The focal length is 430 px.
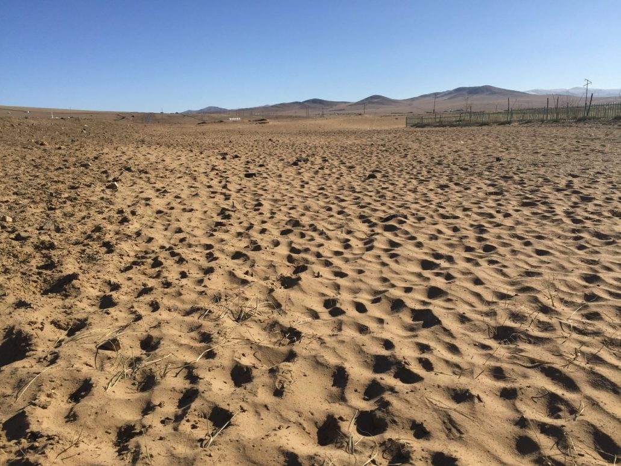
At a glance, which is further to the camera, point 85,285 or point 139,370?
point 85,285

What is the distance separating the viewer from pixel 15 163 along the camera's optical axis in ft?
22.5

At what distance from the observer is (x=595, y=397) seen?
210 centimetres

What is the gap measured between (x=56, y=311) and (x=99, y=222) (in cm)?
187

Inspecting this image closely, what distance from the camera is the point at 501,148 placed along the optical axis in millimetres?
11238

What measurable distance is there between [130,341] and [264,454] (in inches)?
47.7

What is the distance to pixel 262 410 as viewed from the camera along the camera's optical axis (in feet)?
6.75

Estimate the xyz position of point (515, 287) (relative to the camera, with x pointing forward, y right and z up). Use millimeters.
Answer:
(3255, 1553, -413)

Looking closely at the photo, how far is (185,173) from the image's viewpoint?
7448 millimetres

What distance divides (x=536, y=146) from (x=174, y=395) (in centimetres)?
1145

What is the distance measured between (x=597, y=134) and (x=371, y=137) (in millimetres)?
7721

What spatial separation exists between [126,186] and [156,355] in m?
4.29

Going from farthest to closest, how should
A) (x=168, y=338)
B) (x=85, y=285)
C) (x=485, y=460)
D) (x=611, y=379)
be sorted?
1. (x=85, y=285)
2. (x=168, y=338)
3. (x=611, y=379)
4. (x=485, y=460)

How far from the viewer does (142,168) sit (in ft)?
24.3

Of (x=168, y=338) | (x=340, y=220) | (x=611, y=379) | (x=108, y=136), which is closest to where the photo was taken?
(x=611, y=379)

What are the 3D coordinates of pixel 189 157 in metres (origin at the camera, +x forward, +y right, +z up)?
(9.50, -2.67, 1.67)

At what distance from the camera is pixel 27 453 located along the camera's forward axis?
1735 mm

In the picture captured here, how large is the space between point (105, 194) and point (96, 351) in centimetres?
357

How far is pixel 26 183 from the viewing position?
18.5ft

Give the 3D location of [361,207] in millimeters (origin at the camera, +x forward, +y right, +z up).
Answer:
(5700, 672, 340)

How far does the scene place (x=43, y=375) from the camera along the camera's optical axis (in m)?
2.19

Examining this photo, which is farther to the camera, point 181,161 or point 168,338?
point 181,161

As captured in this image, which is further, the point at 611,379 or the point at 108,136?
the point at 108,136
